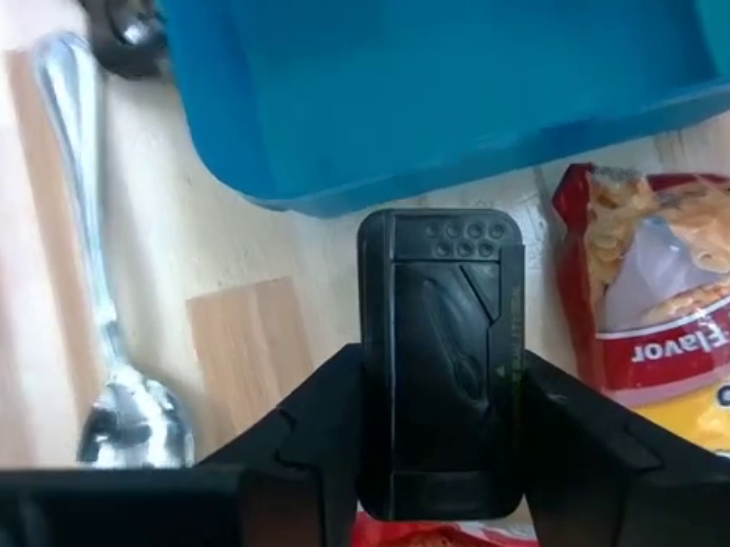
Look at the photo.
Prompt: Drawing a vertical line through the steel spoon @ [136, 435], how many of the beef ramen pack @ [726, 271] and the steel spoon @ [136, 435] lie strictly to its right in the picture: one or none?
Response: one

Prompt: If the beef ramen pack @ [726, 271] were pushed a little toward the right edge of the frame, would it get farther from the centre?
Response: yes

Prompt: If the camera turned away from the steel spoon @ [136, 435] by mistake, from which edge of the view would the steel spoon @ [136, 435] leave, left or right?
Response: left

